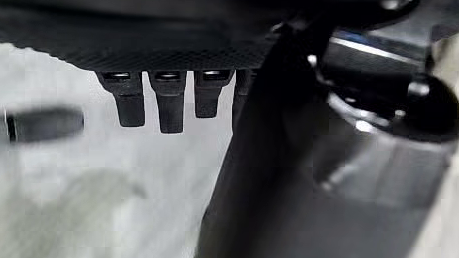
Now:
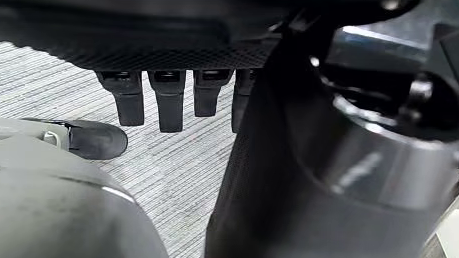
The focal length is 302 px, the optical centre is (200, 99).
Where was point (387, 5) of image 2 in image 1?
on the gripper
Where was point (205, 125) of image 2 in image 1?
hidden
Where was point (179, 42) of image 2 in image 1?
on the gripper
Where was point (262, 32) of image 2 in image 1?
on the gripper
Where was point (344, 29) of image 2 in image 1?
moved
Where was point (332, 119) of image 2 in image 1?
on the gripper
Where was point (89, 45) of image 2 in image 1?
on the gripper
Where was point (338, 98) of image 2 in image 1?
on the gripper
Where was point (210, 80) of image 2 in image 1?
on the gripper
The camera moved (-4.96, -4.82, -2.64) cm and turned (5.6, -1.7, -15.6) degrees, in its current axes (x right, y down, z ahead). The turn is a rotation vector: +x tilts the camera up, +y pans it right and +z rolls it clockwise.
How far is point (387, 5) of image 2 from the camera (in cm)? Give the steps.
Same point in image 1: it moves with the camera, so can't triangulate
Depth ≈ 5.7 cm
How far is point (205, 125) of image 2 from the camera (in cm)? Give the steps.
Same point in image 1: hidden, so can't triangulate
Depth ≈ 65.2 cm
